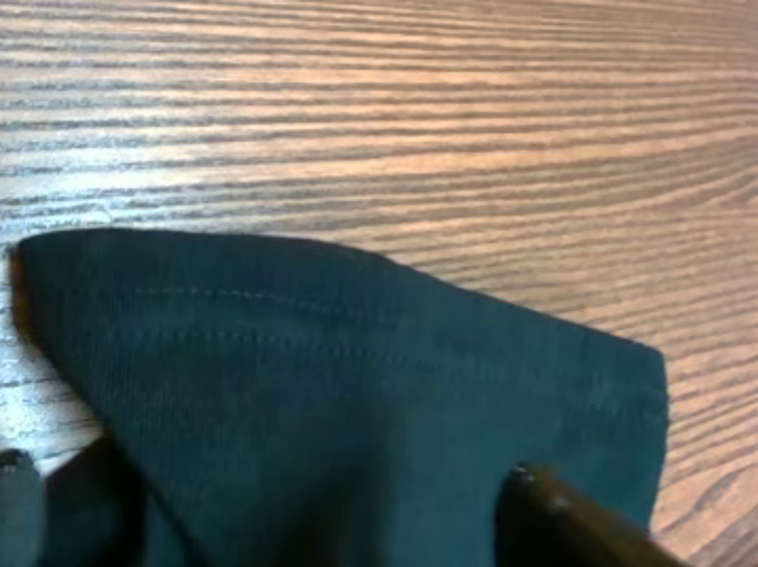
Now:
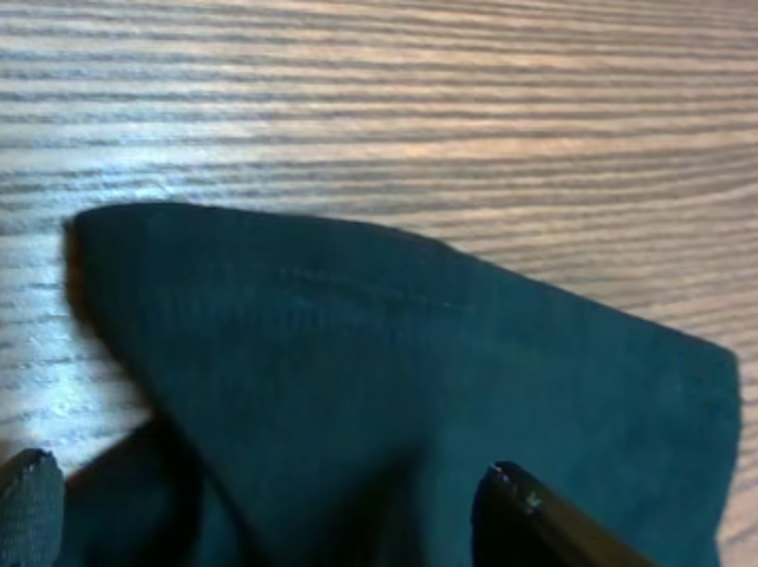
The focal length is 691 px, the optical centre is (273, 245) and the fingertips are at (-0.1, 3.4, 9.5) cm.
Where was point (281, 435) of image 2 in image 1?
[229, 448]
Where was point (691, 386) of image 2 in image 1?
[621, 384]
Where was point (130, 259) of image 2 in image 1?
[73, 284]
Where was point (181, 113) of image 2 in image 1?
[123, 138]
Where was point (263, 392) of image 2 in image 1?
[205, 409]
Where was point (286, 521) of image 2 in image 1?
[230, 532]
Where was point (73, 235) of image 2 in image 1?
[18, 262]
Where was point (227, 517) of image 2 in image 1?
[171, 530]
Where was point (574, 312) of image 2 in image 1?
[507, 319]
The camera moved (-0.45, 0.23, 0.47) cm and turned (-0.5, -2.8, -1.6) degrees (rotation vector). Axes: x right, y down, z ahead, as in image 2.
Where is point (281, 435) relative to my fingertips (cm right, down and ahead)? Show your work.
In image 1: (229, 448)
Lens distortion: small
Without the rotation = (229, 448) rotated by (0.5, 2.8, 1.6) degrees = (257, 440)
Shift in x = 257 - 281 = -24 px
Pixels from centre = 257 - 273 = -16 px
Depth = (focal length * move right - pixels from centre * move ahead) / shift = (691 * (-0.45) - (-16) * 0.47) / (-24) = (-310.95 - (-7.52)) / (-24) = -303.43 / (-24) = 12.6 cm
Right of the camera = (x - centre x) * depth / focal length = (281 - 273) * 12.6 / 691 = 0.1 cm
Down from the camera = (y - centre y) * depth / focal length = (435 - 245) * 12.6 / 691 = 3.5 cm
Offset = (right, down, depth) - fingertips = (0.1, 3.5, 12.6) - (-0.1, 3.4, 9.5) = (0.2, 0.1, 3.1) cm
Would closing now pinch that exact spot? no
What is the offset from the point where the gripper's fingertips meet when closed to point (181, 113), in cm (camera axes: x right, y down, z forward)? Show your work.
In image 1: (123, 138)
Lens distortion: small
Without the rotation = (123, 138) rotated by (0.5, 2.8, 1.6) degrees = (161, 129)
Shift in x = 161 - 181 = -20 px
Pixels from centre = 161 - 273 = -112 px
Depth = (focal length * move right - pixels from centre * move ahead) / shift = (691 * (-0.45) - (-112) * 0.47) / (-20) = (-310.95 - (-52.64)) / (-20) = -258.31 / (-20) = 12.9 cm
Right of the camera = (x - centre x) * depth / focal length = (181 - 273) * 12.9 / 691 = -1.7 cm
Down from the camera = (y - centre y) * depth / focal length = (113 - 245) * 12.9 / 691 = -2.5 cm
Offset = (right, down, depth) - fingertips = (-1.7, -2.5, 12.9) - (-0.1, 3.4, 9.5) = (-1.6, -5.9, 3.4) cm
Would closing now pinch that exact spot? no
